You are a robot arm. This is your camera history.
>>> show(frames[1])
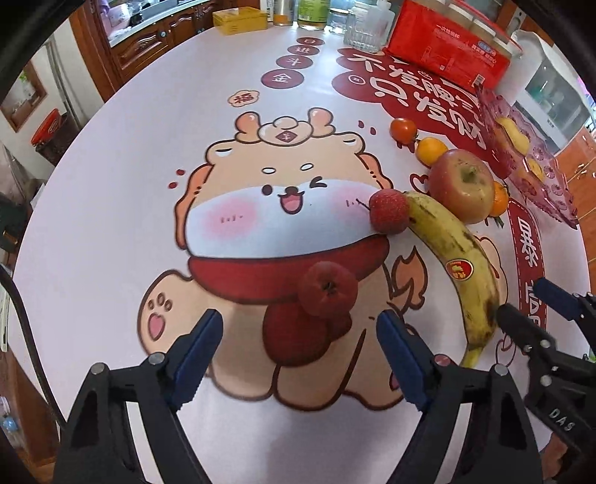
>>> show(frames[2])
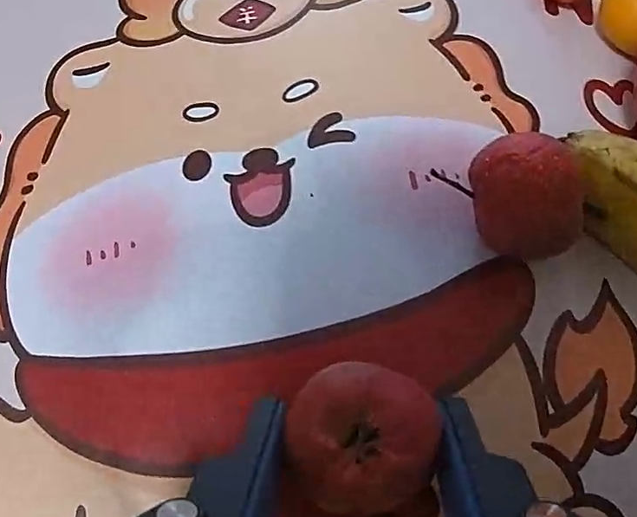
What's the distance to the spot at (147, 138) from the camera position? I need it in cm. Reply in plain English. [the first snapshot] Somewhere near 18.8 cm.
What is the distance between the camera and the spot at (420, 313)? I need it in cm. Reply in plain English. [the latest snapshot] It's 13.6 cm away.
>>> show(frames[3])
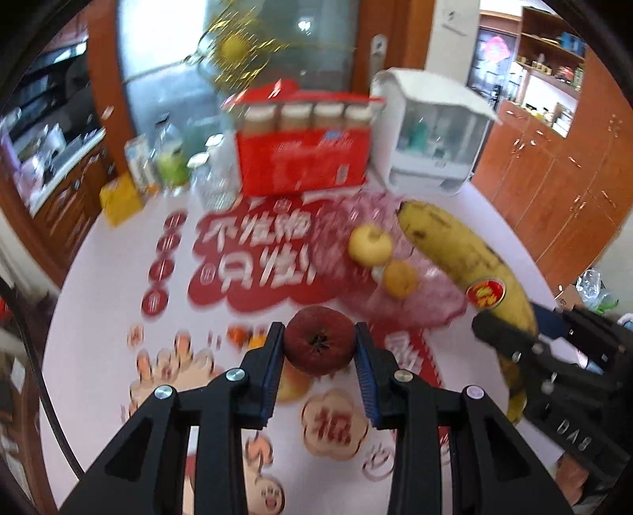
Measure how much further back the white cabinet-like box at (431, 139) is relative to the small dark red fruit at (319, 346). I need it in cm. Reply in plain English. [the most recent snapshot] Around 34.4 cm deeper.
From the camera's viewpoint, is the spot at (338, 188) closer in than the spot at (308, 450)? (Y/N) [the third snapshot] N
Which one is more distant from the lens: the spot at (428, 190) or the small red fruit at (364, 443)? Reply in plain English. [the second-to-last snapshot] The spot at (428, 190), it's more distant.
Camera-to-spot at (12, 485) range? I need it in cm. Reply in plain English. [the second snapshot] I'd estimate 12.0 cm.
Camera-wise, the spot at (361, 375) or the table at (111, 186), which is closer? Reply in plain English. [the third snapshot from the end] The spot at (361, 375), by the look of it.
